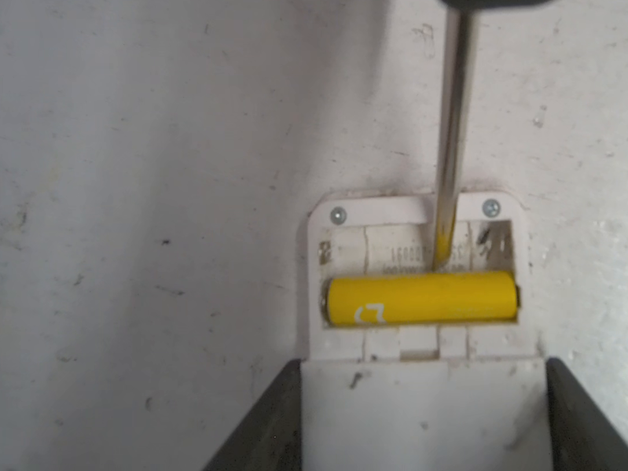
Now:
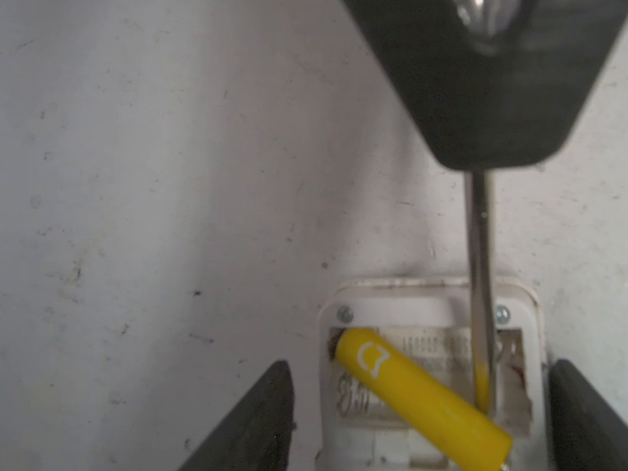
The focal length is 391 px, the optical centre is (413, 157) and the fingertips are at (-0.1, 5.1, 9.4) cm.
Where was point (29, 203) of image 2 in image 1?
out of view
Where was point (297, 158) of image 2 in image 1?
[285, 101]
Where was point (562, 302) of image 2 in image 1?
[554, 256]
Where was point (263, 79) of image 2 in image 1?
[249, 15]
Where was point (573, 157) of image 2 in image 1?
[571, 114]
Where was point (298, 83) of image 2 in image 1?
[289, 22]
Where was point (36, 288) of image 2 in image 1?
out of view
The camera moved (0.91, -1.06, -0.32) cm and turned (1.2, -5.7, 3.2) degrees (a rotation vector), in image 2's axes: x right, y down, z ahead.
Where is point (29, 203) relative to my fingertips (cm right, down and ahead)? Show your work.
In image 1: out of view, so can't triangulate
Depth by eye ≈ 13.8 cm
Right of the camera ≈ -13.7 cm
Down from the camera ≈ 1.5 cm
Offset = (right, down, depth) − fingertips = (-13.7, 1.5, 13.8) − (-0.1, 5.1, 9.4) = (-13.6, -3.6, 4.4) cm
Between the fingers? no
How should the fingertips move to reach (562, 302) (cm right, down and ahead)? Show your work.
In image 1: (554, 256)
Lens distortion: small
Without the rotation = (554, 256) rotated by (-1.2, 5.7, -3.2) degrees = (607, 260)
Disparity in x = 607 − 562 = 45 px
Pixels from centre = 607 − 413 = 194 px
Depth = (focal length × move right − pixels from centre × move ahead) ÷ disparity = (391 × 0.91 − 194 × (-0.32)) ÷ 45 = (355.81 − (-62.08)) ÷ 45 = 417.89 ÷ 45 = 9.3 cm
Right of the camera ≈ 3.5 cm
Down from the camera ≈ 3.2 cm
Offset = (right, down, depth) − fingertips = (3.5, 3.2, 9.3) − (-0.1, 5.1, 9.4) = (3.6, -1.9, -0.1) cm
Between the fingers? maybe
